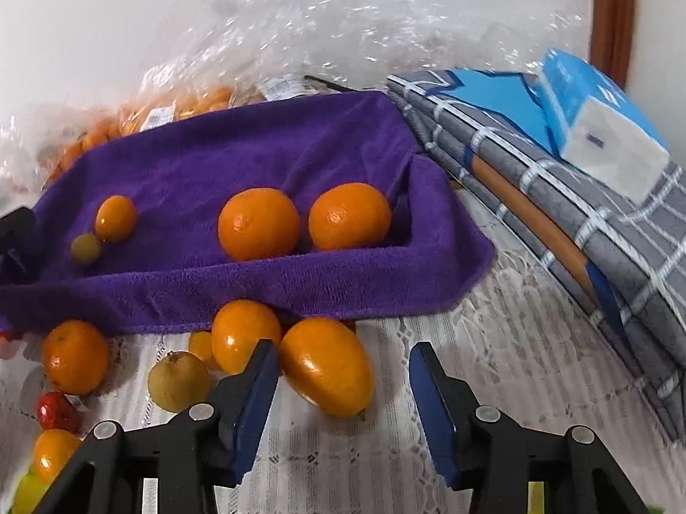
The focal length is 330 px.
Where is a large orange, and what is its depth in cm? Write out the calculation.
Location: (353, 214)
Edges: (308, 218), (391, 212)
Apparent span = √((391 - 308)² + (218 - 212)²) = 83 px
Physical span ≈ 3.9 cm
Depth = focal length × physical span / apparent span = 330 × 3.9 / 83 = 15.5 cm
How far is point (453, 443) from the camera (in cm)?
7.0
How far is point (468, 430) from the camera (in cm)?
7.2
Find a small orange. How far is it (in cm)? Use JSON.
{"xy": [244, 321], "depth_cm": 12.7}
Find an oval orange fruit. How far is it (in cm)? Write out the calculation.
Location: (323, 358)
Edges: (291, 328), (368, 405)
Apparent span = √((368 - 291)² + (405 - 328)²) = 109 px
Physical span ≈ 4.0 cm
Depth = focal length × physical span / apparent span = 330 × 4.0 / 109 = 12.1 cm
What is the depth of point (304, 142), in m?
0.26
